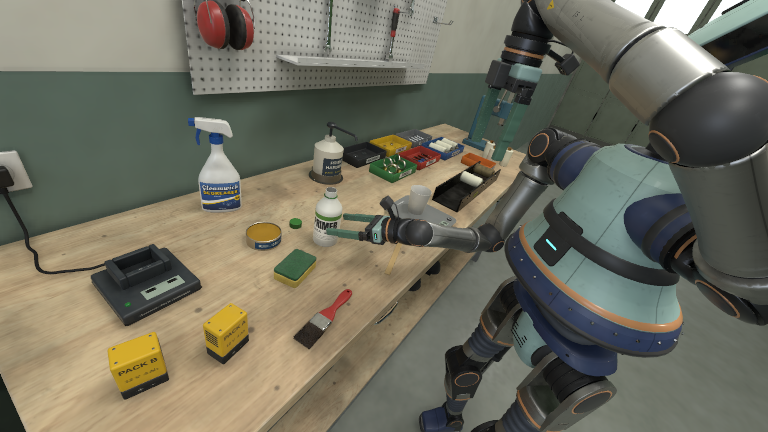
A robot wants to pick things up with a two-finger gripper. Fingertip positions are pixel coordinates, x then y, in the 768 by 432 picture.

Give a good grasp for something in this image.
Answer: [[103, 371], [170, 352]]

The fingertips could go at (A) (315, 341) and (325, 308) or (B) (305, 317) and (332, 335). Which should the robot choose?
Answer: B

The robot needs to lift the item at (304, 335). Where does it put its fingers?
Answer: [[317, 310], [338, 322]]

